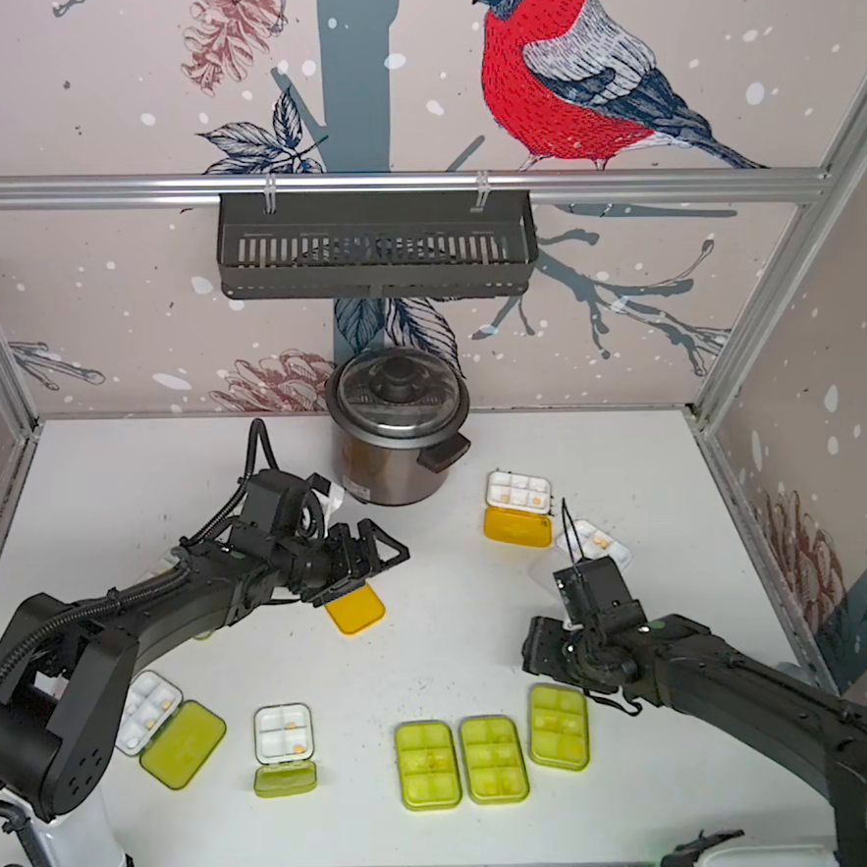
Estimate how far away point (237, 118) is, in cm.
90.7
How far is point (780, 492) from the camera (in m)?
1.06
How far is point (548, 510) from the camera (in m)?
1.10
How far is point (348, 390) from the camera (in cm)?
102.3
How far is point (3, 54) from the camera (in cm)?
84.3
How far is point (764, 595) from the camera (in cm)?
101.2
